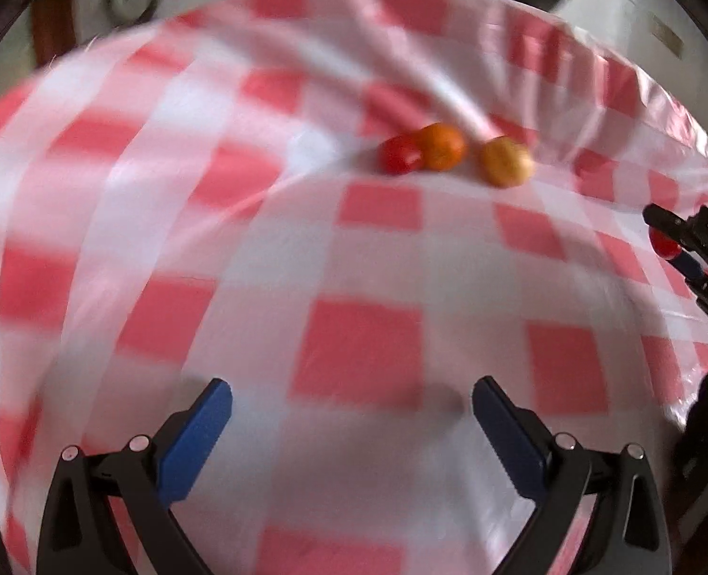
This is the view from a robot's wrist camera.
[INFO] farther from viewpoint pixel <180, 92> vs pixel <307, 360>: pixel <180, 92>
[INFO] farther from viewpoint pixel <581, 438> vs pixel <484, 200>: pixel <484, 200>
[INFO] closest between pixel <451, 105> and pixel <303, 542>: pixel <303, 542>
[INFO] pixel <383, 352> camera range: 5.2 in
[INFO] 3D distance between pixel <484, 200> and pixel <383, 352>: 6.1 in
